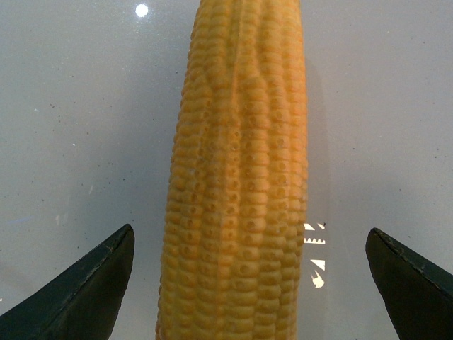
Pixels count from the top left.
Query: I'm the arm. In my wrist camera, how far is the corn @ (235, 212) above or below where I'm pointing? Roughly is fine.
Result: Up by 2 cm.
